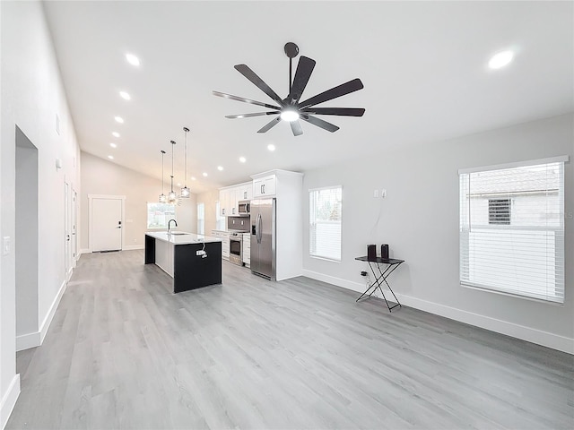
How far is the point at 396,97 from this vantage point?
2898 mm

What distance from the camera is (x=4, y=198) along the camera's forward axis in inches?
68.7

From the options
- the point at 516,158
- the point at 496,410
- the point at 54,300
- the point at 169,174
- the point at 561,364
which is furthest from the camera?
the point at 169,174

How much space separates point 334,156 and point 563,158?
296 centimetres

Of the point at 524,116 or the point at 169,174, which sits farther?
the point at 169,174

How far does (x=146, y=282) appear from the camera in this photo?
5223 mm

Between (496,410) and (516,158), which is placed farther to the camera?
(516,158)

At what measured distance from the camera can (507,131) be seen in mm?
3049

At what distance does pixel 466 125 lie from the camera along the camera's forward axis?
10.3 ft

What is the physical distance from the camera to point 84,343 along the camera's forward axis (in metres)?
2.74

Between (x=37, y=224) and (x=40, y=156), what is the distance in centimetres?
78

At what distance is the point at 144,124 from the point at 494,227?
6.35 m

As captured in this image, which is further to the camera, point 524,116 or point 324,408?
point 524,116

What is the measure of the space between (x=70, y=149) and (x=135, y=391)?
5838mm

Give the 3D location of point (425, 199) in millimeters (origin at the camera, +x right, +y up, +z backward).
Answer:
(2062, 234, -3777)

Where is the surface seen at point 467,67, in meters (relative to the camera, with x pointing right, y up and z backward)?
(1.65, 1.35, -2.32)

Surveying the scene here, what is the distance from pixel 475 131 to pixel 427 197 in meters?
1.02

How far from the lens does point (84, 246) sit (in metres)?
8.98

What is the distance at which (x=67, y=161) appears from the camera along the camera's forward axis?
5203 mm

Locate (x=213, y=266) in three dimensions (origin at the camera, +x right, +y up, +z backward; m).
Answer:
(-1.47, -1.04, -5.12)

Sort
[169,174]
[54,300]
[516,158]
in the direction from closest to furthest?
1. [516,158]
2. [54,300]
3. [169,174]

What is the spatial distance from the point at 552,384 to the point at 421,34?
10.3ft

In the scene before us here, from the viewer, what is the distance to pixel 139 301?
409cm
